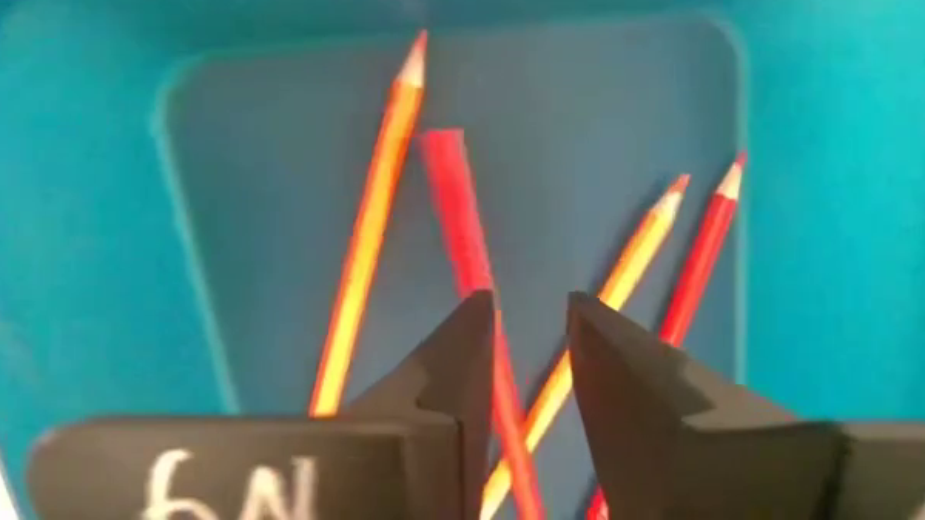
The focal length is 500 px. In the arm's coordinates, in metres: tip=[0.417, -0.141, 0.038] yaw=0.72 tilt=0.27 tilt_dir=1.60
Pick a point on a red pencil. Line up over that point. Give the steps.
Red pencil: pixel (454, 196)
Where the gripper would land: (484, 282)
Error right in the picture ≈ -0.009 m
Error up in the picture ≈ 0.025 m
Picture right, in the arm's axes = (cos(yaw), sin(yaw)) = (cos(0.72), sin(0.72)) = (0.752, 0.659)
Picture up, in the arm's axes = (-sin(yaw), cos(yaw)) = (-0.659, 0.752)
Move = error right · picture right + error up · picture up = -0.009 · (0.752, 0.659) + 0.025 · (-0.659, 0.752) = (-0.023, 0.013) m
Target = tip + move = (0.417, -0.141) + (-0.023, 0.013) = (0.394, -0.128) m
Distance to move = √((-0.023)² + 0.013²) = 0.026 m
Already lined up (within 0.02 m)? 0.026 ≥ 0.02, so no
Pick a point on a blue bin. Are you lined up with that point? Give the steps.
Blue bin: pixel (76, 196)
Where the gripper would land: (484, 282)
Error right in the picture ≈ -0.088 m
Error up in the picture ≈ 0.028 m
Picture right, in the arm's axes = (cos(yaw), sin(yaw)) = (cos(0.72), sin(0.72)) = (0.752, 0.659)
Picture up, in the arm's axes = (-sin(yaw), cos(yaw)) = (-0.659, 0.752)
Move = error right · picture right + error up · picture up = -0.088 · (0.752, 0.659) + 0.028 · (-0.659, 0.752) = (-0.085, -0.037) m
Target = tip + move = (0.417, -0.141) + (-0.085, -0.037) = (0.332, -0.178) m
Distance to move = √((-0.085)² + (-0.037)²) = 0.093 m
Lined up (within 0.02 m)? 0.093 ≥ 0.02, so no
